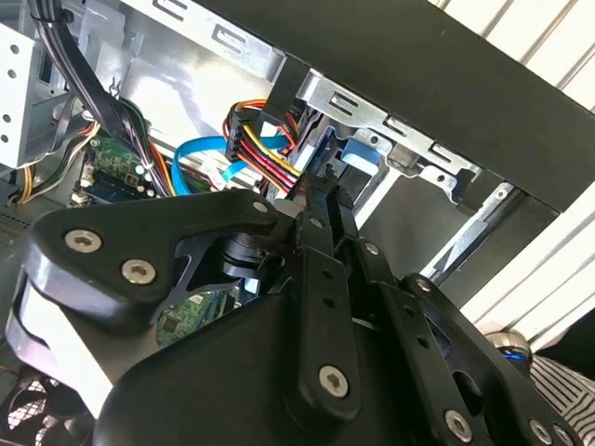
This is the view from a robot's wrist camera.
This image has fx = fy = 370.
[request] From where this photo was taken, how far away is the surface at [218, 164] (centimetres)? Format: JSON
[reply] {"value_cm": 27.8}
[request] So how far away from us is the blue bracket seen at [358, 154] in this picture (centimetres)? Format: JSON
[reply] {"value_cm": 15.6}
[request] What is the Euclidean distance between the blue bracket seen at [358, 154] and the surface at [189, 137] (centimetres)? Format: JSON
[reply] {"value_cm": 21.3}
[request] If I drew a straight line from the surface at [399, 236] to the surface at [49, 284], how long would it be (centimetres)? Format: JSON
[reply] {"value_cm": 22.7}
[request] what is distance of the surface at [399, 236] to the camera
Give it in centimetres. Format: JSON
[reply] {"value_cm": 26.1}
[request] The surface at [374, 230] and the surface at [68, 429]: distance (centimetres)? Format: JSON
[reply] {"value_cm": 32.1}
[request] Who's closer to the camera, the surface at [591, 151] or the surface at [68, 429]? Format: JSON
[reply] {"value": "surface at [591, 151]"}
